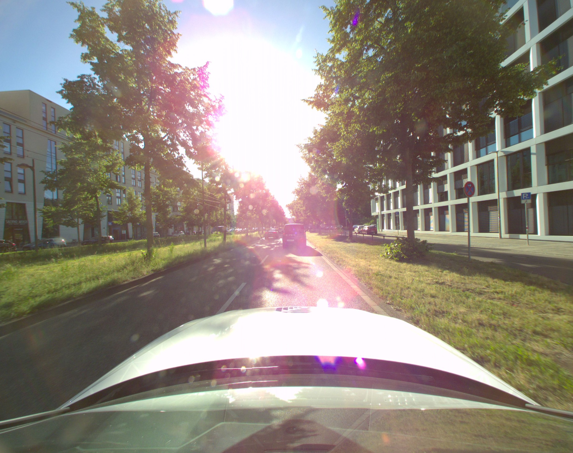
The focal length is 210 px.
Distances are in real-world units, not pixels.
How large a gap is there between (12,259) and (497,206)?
3388 centimetres

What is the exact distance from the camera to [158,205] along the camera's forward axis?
27106 millimetres

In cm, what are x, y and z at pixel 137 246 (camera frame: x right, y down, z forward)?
(-1466, 198, 2054)

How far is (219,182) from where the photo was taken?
1629 cm

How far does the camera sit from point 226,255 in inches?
466

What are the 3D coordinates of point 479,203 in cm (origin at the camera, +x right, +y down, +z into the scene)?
(1771, -198, 2009)

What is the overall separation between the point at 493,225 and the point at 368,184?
1222 cm

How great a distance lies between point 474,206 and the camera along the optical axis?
2031 centimetres

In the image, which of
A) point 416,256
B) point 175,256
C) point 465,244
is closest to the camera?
point 416,256

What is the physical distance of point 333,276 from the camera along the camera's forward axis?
254 inches

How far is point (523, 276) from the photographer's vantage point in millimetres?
5597

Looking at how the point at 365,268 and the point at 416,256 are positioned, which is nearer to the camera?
the point at 365,268

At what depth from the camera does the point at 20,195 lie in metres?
33.3

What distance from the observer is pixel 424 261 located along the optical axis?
8.13 m

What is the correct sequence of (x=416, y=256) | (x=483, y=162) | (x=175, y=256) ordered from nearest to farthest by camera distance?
(x=416, y=256) → (x=175, y=256) → (x=483, y=162)

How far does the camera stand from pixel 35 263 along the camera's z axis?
11.0 metres

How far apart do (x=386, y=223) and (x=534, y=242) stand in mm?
25432

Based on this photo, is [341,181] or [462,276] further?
[341,181]

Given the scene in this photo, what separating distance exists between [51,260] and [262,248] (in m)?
11.6

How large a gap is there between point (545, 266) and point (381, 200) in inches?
1423

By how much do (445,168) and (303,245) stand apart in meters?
20.3

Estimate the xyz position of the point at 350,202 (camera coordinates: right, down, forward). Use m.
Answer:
(4.53, -1.72, 16.28)

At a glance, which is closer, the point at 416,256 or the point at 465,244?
the point at 416,256
